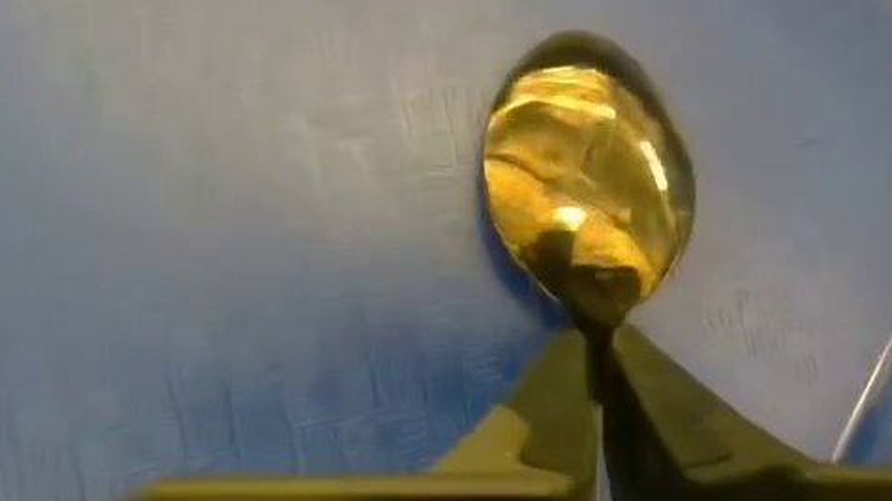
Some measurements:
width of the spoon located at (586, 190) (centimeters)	4.7
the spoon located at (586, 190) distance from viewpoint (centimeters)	11.3
